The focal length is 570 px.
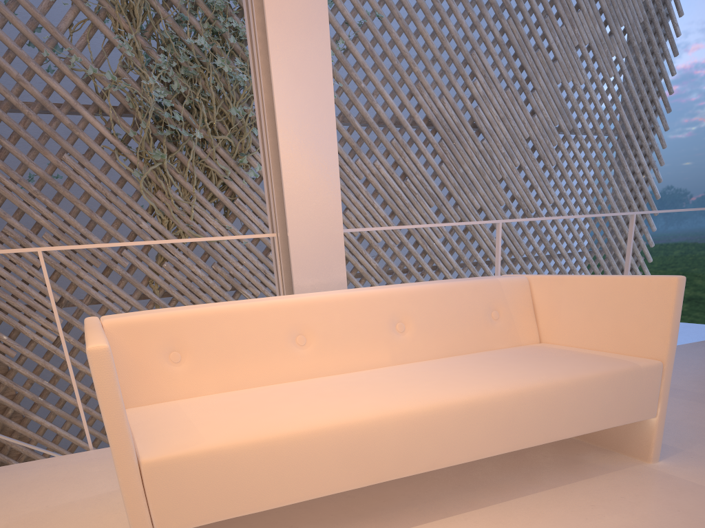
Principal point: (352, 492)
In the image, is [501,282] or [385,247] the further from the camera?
[385,247]

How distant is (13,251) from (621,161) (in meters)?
4.24

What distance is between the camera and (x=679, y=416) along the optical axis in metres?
1.39

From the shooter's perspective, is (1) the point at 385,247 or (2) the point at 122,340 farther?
(1) the point at 385,247

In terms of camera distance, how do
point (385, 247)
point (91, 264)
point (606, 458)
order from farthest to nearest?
point (385, 247)
point (91, 264)
point (606, 458)

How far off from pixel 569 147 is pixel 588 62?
0.47 m

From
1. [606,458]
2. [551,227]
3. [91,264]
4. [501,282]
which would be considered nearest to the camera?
[606,458]

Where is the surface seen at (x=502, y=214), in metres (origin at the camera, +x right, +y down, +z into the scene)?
(0.96, -1.78, 3.63)

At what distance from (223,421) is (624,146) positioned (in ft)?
14.6

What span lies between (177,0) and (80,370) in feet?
5.39

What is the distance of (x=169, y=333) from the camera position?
102cm

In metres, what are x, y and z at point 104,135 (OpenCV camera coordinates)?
(-1.07, -1.54, 2.45)

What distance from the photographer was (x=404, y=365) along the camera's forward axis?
44.6 inches

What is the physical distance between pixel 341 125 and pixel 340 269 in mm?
1955

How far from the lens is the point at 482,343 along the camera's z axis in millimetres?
1259

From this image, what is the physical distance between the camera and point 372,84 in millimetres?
4163

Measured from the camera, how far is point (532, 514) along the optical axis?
95cm

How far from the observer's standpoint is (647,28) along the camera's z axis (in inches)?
148

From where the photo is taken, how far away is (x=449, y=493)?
105 cm

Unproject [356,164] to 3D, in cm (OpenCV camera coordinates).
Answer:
(2, -177, 306)

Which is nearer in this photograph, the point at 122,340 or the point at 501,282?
the point at 122,340

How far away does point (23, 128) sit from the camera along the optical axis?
2.30m

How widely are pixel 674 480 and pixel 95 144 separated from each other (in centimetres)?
265
